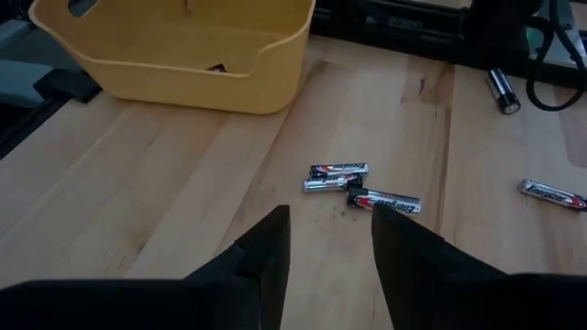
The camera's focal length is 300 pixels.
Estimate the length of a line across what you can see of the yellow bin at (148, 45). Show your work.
Real size ≈ 17.2 cm
Edge pixels: (73, 56), (302, 56)
Size in the image = 302 - 73 = 229 px
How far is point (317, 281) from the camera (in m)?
0.18
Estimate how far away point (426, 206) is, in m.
0.21
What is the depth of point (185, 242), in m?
0.20
